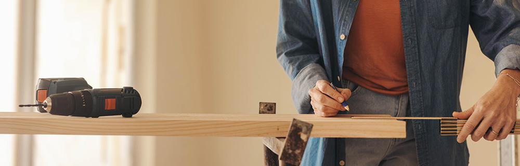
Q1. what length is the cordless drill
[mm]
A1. 260 mm

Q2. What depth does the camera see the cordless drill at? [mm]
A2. 1092 mm

